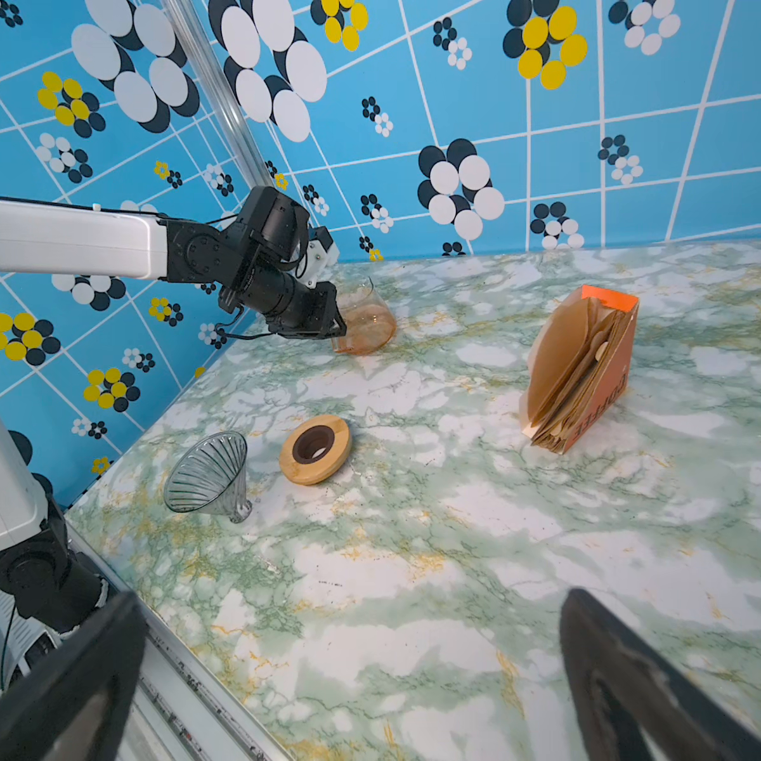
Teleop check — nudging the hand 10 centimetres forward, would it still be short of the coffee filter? yes
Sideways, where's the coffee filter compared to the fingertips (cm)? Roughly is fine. right 21
